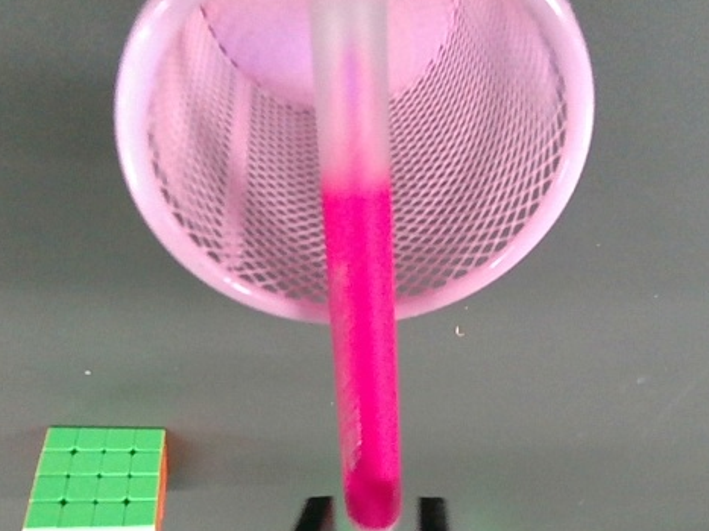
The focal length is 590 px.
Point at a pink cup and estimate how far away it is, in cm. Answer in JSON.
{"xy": [532, 193], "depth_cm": 13.3}
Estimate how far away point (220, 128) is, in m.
0.148
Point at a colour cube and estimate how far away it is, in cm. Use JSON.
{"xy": [96, 496], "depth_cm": 29.6}
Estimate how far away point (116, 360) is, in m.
0.280
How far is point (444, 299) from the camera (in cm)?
13.9
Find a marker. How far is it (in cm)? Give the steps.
Position in the image: (362, 345)
Edges: (326, 263), (394, 261)
Span in pixels = sqrt((394 - 326)**2 + (263 - 261)**2) = 68 px
Actual span ~ 1.4 cm
Depth = focal length * actual span / span in pixels = 590 * 1.4 / 68 = 12.1 cm
